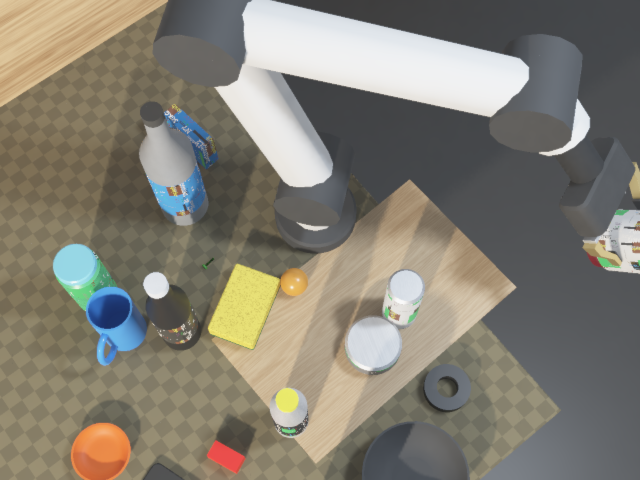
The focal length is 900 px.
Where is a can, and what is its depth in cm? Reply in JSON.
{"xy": [403, 297], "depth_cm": 125.7}
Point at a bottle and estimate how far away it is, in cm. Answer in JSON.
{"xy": [171, 168], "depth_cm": 126.3}
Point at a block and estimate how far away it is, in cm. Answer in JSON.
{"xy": [226, 457], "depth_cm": 128.8}
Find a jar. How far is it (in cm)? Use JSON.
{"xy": [622, 242], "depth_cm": 122.4}
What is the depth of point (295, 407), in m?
1.183
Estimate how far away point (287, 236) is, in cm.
140.0
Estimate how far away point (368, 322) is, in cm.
134.6
